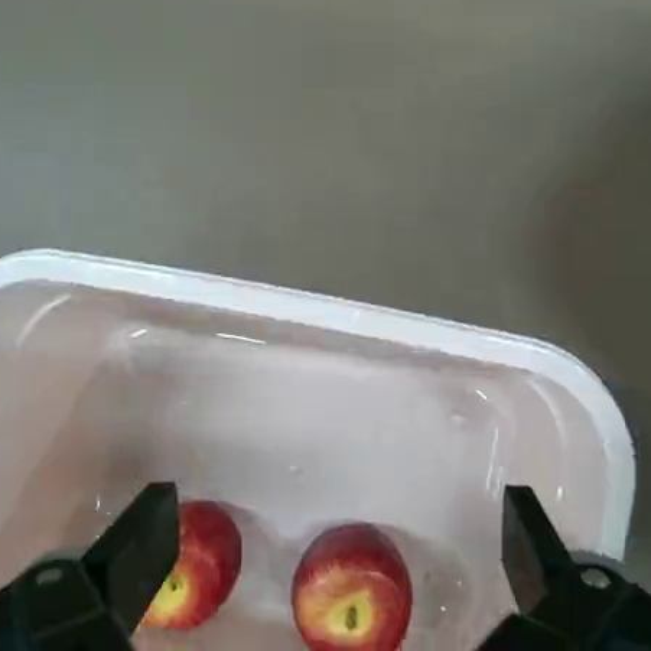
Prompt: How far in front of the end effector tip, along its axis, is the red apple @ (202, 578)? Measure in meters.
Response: Close to 0.156 meters.

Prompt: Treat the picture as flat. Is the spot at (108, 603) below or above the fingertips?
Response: The spot at (108, 603) appears below the fingertips in the picture.

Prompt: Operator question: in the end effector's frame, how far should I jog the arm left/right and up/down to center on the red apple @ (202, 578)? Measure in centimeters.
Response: It's 9.5 centimeters left and 12.7 centimeters down in the gripper's frame.

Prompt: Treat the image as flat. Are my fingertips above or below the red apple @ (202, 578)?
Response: In the image, the fingertips are above the red apple @ (202, 578).

